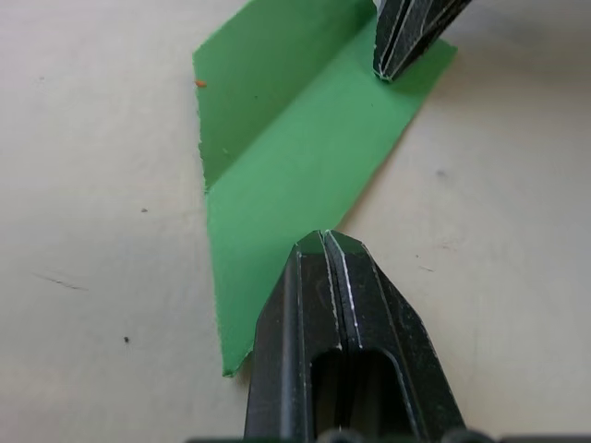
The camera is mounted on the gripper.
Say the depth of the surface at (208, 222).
4.1in
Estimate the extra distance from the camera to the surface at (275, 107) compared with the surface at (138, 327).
1.1in
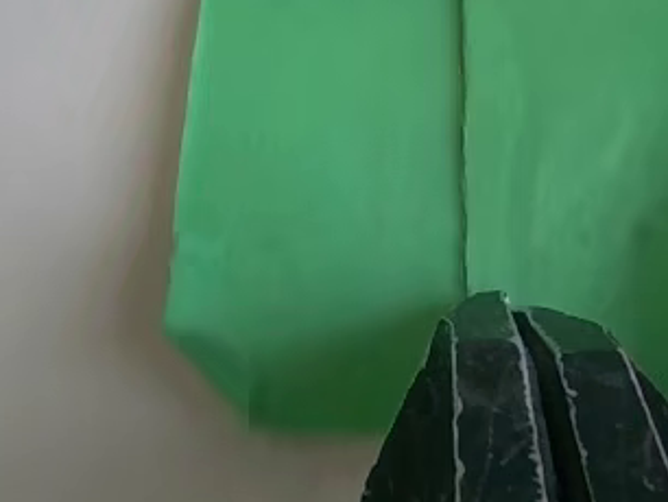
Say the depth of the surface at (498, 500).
2.4in
